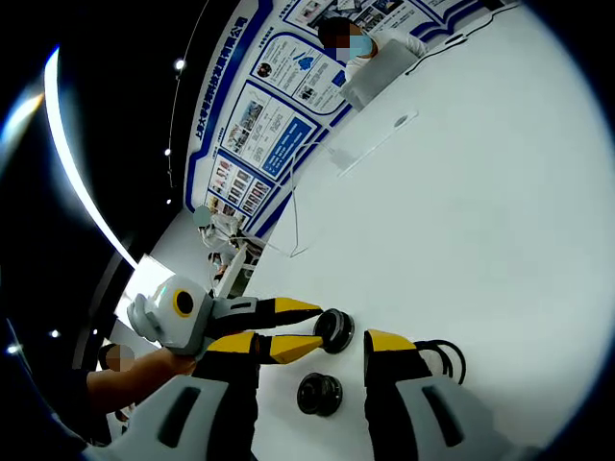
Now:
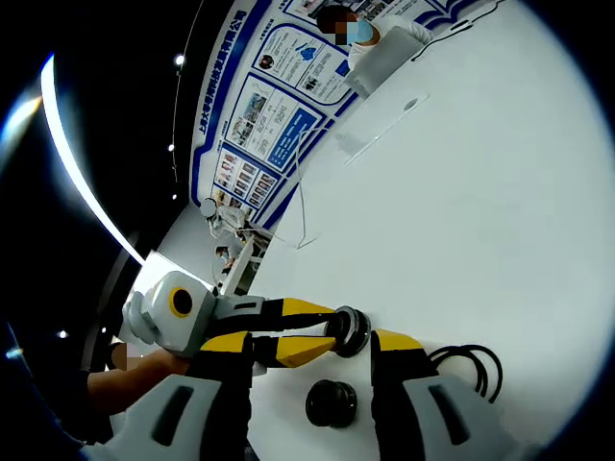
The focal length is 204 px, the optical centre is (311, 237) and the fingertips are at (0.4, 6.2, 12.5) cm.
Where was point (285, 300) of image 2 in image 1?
[277, 299]
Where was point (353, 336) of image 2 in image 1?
[338, 334]
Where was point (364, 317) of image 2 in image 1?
[349, 318]
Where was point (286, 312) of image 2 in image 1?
[278, 310]
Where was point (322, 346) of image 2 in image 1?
[311, 343]
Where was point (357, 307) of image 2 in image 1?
[343, 310]
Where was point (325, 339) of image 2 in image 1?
[314, 338]
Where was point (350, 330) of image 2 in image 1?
[336, 329]
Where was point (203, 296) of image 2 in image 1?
[202, 298]
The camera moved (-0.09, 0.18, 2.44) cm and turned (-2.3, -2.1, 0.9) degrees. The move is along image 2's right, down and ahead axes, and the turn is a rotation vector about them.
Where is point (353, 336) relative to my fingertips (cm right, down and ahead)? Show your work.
In image 1: (338, 334)
Lens distortion: small
Without the rotation = (338, 334) rotated by (2.3, 2.1, -0.9) degrees = (347, 324)
Disparity in y = 324 − 336 = -12 px
Pixels from centre = 324 − 237 = 87 px
Depth = (focal length × move down − pixels from centre × move ahead) / disparity = (204 × 0.18 − 87 × 2.44) / (-12) = (36.72 − 212.28) / (-12) = -175.56 / (-12) = 14.6 cm
Right of the camera ≈ 3.3 cm
Down from the camera ≈ 7.9 cm
From the fingertips = (right, down, depth) − fingertips = (3.3, 7.9, 14.6) − (0.4, 6.2, 12.5) = (2.9, 1.7, 2.1) cm
Between the fingers? no
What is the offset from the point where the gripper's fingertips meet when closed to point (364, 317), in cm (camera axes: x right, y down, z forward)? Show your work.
In image 1: (349, 318)
Lens distortion: small
Without the rotation = (349, 318) rotated by (2.3, 2.1, -0.9) degrees = (357, 309)
Disparity in y = 309 − 317 = -8 px, too small to triangulate
Estimated depth ≈ 15.5 cm
Right of the camera ≈ 4.4 cm
Down from the camera ≈ 6.6 cm
From the fingertips = (right, down, depth) − fingertips = (4.4, 6.6, 15.5) − (0.4, 6.2, 12.5) = (4.0, 0.4, 3.0) cm
Between the fingers? no
